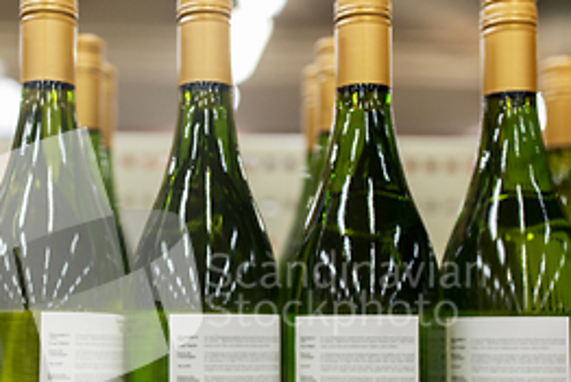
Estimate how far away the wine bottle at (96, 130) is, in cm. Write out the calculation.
Edges: (96, 35), (124, 266)
True size ≈ 22.8 cm
Apparent size = √((124 − 96)² + (266 − 35)²) = 233 px
Focal length ≈ 800 px
Distance from the camera = focal length × true size ÷ apparent size = 800 × 22.8 ÷ 233 = 78.3 cm
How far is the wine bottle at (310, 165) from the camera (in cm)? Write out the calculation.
Edges: (315, 61), (291, 259)
True size ≈ 21.8 cm
Apparent size = √((315 − 291)² + (259 − 61)²) = 199 px
Distance from the camera = focal length × true size ÷ apparent size = 800 × 21.8 ÷ 199 = 87.6 cm
